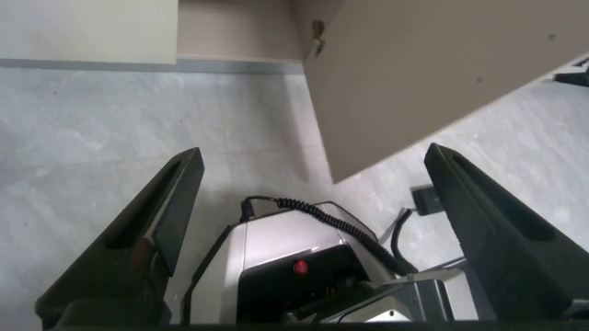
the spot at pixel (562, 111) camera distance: 66.7 inches
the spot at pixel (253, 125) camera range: 37.0 inches
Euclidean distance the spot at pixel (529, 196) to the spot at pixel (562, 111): 29.2 inches
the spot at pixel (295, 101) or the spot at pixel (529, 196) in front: the spot at pixel (295, 101)
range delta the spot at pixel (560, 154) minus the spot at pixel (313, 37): 27.3 inches
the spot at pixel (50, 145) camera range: 28.0 inches
